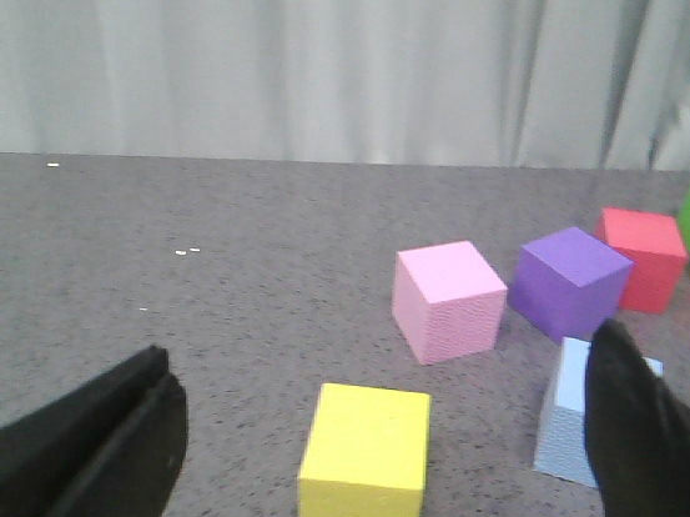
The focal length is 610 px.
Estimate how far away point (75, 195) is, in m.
0.598
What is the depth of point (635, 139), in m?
0.712
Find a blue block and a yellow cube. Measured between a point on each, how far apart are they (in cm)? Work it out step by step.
Blue block: at (562, 457), depth: about 36.4 cm
Yellow cube: at (364, 463), depth: about 30.1 cm
Gap in the image plane: about 11.4 cm
Depth gap = 36.4 - 30.1 = 6.3 cm
Distance = sqrt(gap in the image plane^2 + depth gap^2) = sqrt(11.4^2 + 6.3^2) = 13.0 cm
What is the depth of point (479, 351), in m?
0.457
